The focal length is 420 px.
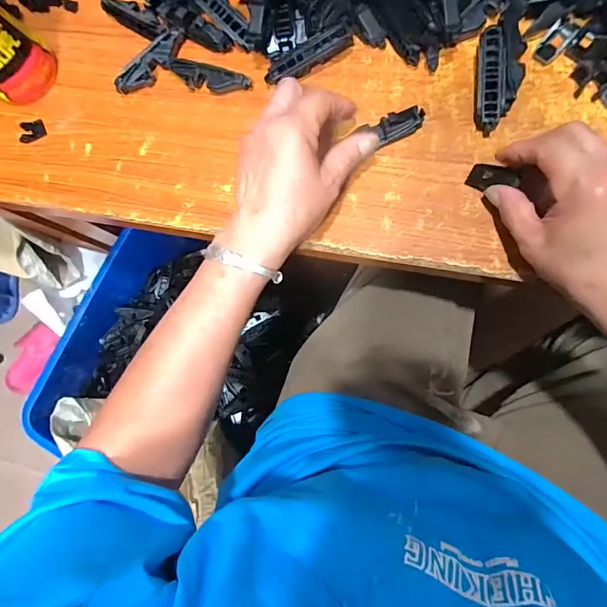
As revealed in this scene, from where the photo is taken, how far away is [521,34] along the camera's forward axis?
1.139 feet

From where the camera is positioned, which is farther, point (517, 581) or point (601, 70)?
point (601, 70)

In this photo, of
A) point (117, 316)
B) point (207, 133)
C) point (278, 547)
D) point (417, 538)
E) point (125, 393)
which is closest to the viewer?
point (278, 547)

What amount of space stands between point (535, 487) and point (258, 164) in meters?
0.35

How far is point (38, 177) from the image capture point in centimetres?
40.7

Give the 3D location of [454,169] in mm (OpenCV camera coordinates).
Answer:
(125, -111, 343)

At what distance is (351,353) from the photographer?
431mm

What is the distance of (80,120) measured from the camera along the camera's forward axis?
1.334 feet

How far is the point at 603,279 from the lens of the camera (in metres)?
0.26

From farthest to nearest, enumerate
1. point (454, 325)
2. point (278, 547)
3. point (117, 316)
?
point (117, 316) > point (454, 325) > point (278, 547)

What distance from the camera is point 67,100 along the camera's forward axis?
40.9cm

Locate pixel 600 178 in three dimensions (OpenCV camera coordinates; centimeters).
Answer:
(17.5, -7.4, 24.6)

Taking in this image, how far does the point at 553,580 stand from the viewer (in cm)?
25.1

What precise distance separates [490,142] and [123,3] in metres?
0.36

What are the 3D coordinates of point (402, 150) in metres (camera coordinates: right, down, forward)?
(0.084, -0.130, 0.353)

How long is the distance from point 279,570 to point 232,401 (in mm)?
485

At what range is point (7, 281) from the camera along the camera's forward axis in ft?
3.43

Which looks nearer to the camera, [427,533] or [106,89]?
[427,533]

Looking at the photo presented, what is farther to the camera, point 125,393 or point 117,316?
point 117,316

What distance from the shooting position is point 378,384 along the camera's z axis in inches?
16.66

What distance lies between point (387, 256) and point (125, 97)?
0.29 m

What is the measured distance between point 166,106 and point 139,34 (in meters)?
0.08

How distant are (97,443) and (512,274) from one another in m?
0.33
